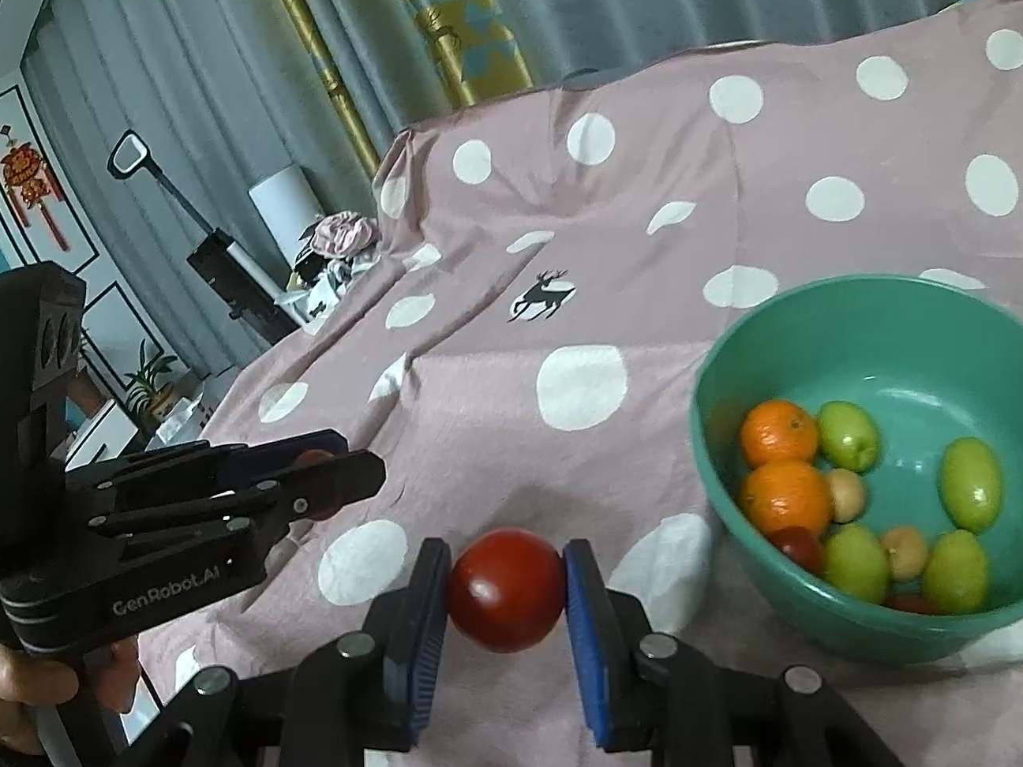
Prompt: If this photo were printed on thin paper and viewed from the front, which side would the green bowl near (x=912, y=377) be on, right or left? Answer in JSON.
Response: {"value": "right"}

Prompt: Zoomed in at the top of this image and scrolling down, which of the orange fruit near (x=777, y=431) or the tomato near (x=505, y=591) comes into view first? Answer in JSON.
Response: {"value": "the orange fruit"}

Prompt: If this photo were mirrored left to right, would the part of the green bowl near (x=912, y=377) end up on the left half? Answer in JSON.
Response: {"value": "yes"}

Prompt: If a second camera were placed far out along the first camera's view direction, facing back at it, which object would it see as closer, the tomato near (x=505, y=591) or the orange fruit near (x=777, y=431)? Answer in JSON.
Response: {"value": "the orange fruit"}

